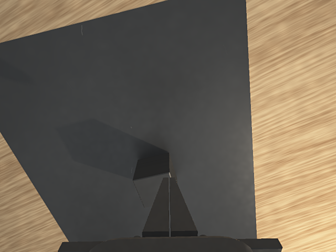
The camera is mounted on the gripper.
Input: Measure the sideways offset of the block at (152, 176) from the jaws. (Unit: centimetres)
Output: 1.6 centimetres to the left
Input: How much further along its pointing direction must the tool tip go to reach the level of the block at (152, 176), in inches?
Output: 0.8 inches
